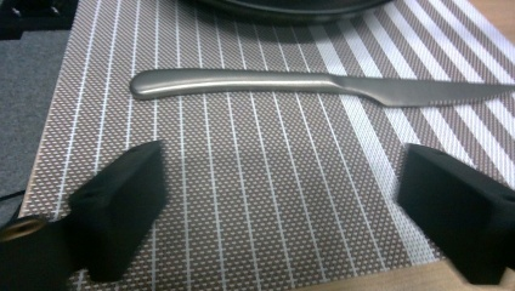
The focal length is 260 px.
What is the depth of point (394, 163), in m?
0.132
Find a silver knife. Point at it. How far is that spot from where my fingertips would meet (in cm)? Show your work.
Where the fingertips would meet: pixel (280, 163), depth ~ 11.4 cm
Silver knife: pixel (173, 81), depth ~ 14.3 cm
Forward = object depth - fingertip depth = 14.3 - 11.4 = 2.9 cm
Right of the fingertips ~ -5.6 cm
Down from the fingertips ~ -4.2 cm
Straight-line distance = sqrt(forward**2 + right**2 + down**2) = sqrt(2.9**2 + (-5.6)**2 + (-4.2)**2) = 7.6 cm
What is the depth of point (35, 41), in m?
1.010
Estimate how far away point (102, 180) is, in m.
0.068
